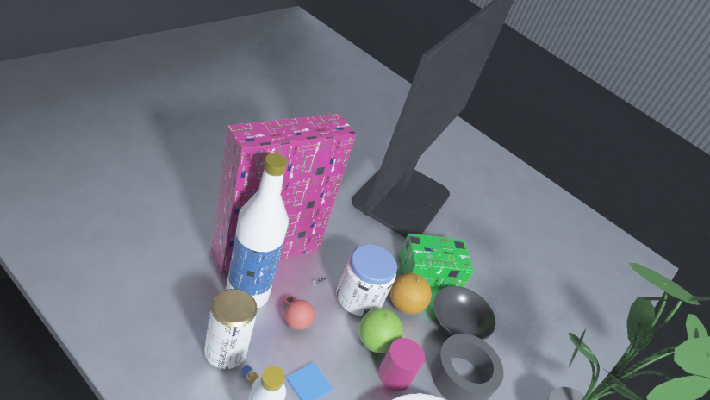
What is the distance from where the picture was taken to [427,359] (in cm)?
97.2

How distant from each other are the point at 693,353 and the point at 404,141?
1.663 ft

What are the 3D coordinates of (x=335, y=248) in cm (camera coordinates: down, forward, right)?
(9.6, 110.6, -3.8)

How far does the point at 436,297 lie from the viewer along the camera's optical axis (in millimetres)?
1043

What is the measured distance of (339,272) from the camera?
1.063 metres

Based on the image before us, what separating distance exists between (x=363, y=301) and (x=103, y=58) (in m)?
0.911

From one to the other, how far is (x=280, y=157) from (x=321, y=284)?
328mm

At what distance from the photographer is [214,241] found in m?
0.989

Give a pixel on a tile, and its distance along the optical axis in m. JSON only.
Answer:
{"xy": [308, 384], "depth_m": 0.875}

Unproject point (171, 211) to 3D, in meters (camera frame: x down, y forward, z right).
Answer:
(0.022, 1.065, -0.351)

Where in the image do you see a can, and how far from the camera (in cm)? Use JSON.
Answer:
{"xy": [230, 328], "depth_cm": 78.5}

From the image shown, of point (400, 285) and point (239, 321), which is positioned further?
point (400, 285)

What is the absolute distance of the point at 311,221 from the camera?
39.84 inches

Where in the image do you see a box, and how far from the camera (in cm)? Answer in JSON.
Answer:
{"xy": [437, 259], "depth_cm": 107.0}

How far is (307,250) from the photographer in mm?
1072

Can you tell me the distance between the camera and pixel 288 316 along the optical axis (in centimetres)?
92.2

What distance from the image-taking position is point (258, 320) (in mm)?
941

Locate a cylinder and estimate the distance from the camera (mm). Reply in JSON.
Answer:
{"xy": [401, 364], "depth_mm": 872}

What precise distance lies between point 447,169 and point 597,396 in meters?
0.684

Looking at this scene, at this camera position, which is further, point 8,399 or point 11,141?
point 8,399

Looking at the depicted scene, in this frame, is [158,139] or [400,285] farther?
[158,139]
